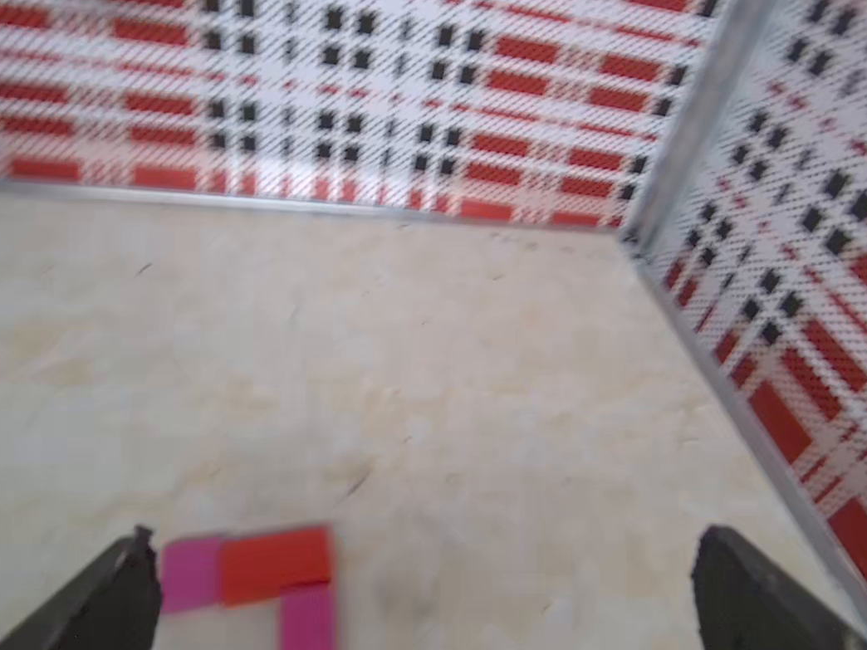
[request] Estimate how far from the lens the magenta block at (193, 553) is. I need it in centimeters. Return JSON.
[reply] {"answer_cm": 32.3}
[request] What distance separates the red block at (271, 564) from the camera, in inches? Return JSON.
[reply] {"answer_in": 12.5}
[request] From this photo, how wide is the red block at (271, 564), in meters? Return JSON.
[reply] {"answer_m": 0.034}
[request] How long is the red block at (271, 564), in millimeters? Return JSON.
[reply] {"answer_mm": 61}
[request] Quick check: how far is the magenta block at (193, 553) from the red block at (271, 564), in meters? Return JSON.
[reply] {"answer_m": 0.047}
